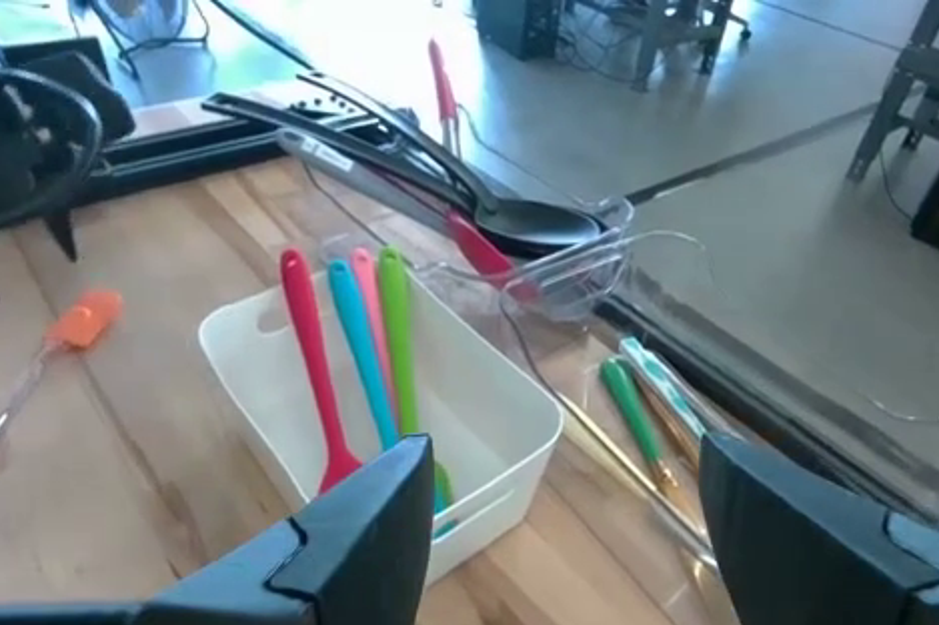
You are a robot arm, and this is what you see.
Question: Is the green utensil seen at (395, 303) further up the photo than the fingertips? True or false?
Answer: True.

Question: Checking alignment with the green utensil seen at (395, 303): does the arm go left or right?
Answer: For the green utensil seen at (395, 303), it's left.

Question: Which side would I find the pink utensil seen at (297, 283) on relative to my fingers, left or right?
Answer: Should be left.

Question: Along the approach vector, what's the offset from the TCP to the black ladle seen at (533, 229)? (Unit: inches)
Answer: The black ladle seen at (533, 229) is 14.8 in ahead.

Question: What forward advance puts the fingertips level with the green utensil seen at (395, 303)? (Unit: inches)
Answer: Roughly 12.3 in.

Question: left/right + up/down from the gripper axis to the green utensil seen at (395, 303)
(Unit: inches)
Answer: To center the green utensil seen at (395, 303) on the tool axis, the gripper moves 3.6 in to the left and 2.4 in down.

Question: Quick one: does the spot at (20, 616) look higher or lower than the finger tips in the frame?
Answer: The spot at (20, 616) is lower in the frame.

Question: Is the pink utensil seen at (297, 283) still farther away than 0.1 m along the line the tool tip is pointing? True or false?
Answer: True.

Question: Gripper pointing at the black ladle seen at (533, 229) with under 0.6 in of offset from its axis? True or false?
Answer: False.

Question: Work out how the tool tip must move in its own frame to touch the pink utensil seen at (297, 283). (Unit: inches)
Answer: The TCP reaches the pink utensil seen at (297, 283) after a tool-frame translation of 5.9 in to the left, 1.8 in down and 11.8 in forward.

